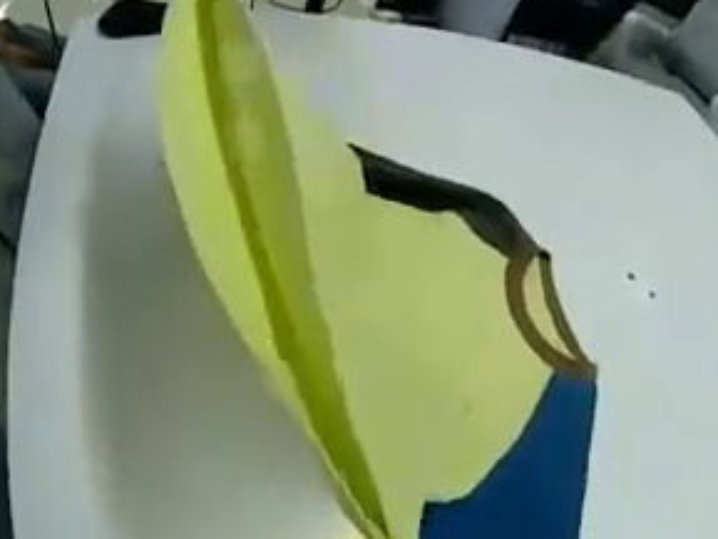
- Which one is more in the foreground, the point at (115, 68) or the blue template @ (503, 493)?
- the blue template @ (503, 493)
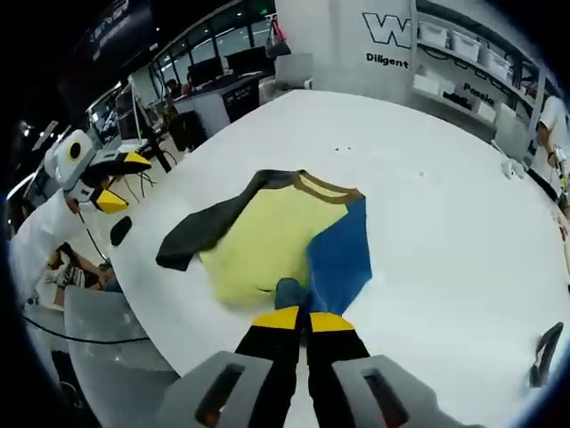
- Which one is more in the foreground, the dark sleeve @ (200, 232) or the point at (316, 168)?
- the dark sleeve @ (200, 232)
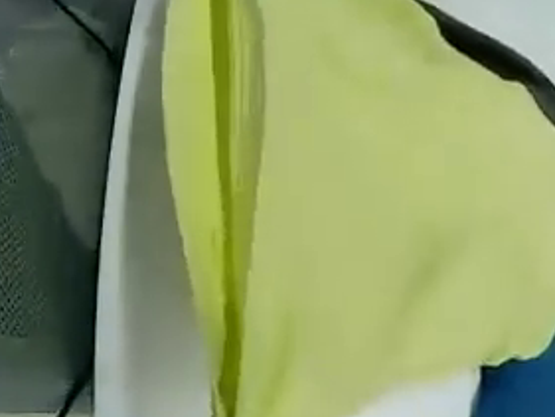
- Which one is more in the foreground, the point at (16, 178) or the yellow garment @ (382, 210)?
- the point at (16, 178)
